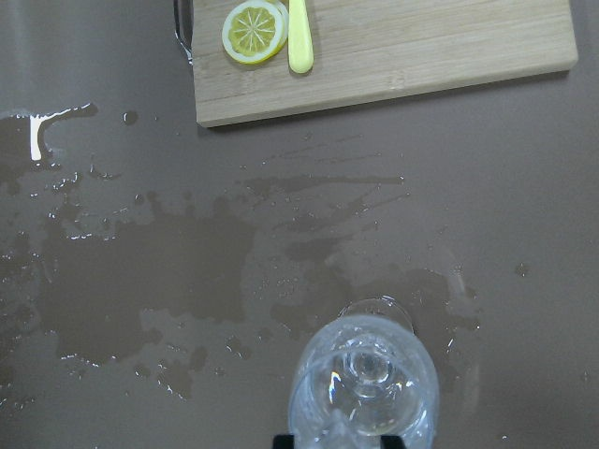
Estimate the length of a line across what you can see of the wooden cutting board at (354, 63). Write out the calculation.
Actual size ≈ 32.8 cm
Edges: (194, 63), (574, 63)
Size in the image = 574 - 194 = 380 px
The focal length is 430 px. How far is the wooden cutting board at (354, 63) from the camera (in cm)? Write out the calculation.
Depth = focal length × actual size / size in the image = 430 × 32.8 / 380 = 37.1 cm
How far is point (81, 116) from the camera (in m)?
0.453
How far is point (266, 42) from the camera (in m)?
0.389
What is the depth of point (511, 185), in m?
0.362
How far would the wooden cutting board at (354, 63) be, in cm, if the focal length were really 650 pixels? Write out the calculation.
Depth = focal length × actual size / size in the image = 650 × 32.8 / 380 = 56.1 cm
